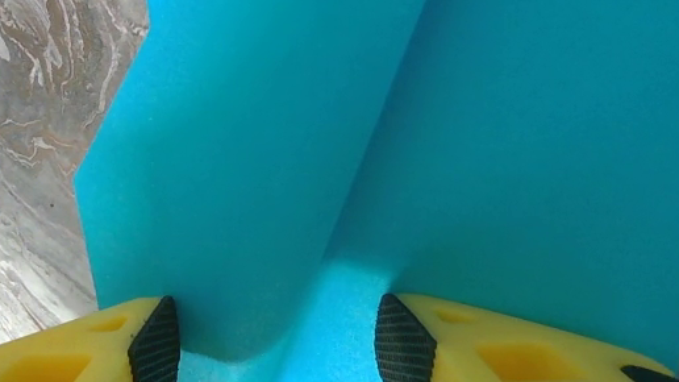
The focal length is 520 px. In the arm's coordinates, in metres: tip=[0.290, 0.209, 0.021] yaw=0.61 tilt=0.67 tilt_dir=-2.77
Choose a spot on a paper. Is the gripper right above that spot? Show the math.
Paper: at (380, 69)
Going straight down, the gripper lands at: (294, 306)
Offset right in the image ≈ 0.013 m
Offset up in the image ≈ 0.045 m
Image right, in the arm's axes = (cos(yaw), sin(yaw)) = (cos(0.61), sin(0.61)) = (0.820, 0.573)
Image up, in the arm's axes = (-sin(yaw), cos(yaw)) = (-0.573, 0.820)
Move = offset right × image right + offset up × image up = 0.013 × (0.820, 0.573) + 0.045 × (-0.573, 0.820) = (-0.015, 0.044) m
New position = tip + move = (0.290, 0.209) + (-0.015, 0.044) = (0.275, 0.253) m
Length of the move = √((-0.015)² + 0.044²) = 0.046 m
Lined up (within 0.02 m)? 0.046 ≥ 0.02, so no
